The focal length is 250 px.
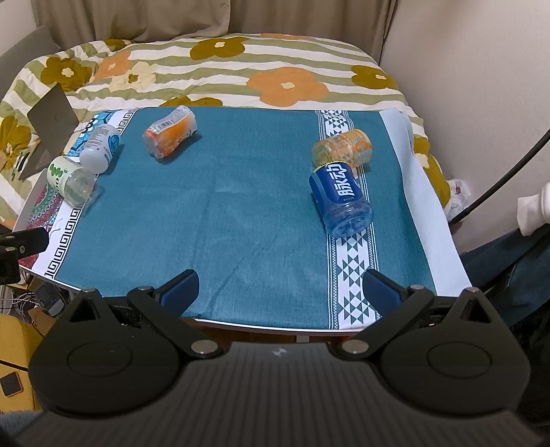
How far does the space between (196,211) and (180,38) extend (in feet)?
4.233

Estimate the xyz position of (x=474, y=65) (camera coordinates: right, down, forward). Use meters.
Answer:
(0.655, -0.485, 0.556)

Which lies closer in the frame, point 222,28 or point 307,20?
point 222,28

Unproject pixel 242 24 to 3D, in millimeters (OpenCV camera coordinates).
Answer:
(-204, -1066, 1170)

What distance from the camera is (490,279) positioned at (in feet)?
1.004

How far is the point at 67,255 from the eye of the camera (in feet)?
0.939

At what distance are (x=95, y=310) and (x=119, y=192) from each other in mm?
350

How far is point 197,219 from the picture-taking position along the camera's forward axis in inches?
13.33

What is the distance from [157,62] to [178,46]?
14.2cm

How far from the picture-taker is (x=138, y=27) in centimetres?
111.3

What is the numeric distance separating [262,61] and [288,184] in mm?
794

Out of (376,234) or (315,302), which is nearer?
(315,302)

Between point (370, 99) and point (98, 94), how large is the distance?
109.8 cm

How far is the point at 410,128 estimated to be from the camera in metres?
0.414

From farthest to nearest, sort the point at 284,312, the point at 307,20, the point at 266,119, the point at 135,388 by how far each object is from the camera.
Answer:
the point at 307,20, the point at 266,119, the point at 284,312, the point at 135,388

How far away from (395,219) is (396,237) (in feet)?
0.101

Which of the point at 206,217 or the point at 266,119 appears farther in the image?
the point at 266,119

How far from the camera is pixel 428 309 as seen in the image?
73mm

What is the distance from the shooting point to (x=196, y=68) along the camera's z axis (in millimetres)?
899

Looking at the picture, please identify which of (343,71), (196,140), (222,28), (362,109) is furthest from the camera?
(222,28)

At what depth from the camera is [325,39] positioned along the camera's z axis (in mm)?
1173

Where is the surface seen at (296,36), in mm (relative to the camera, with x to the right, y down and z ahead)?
(95, -930, 1135)

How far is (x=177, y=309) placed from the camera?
10.3cm
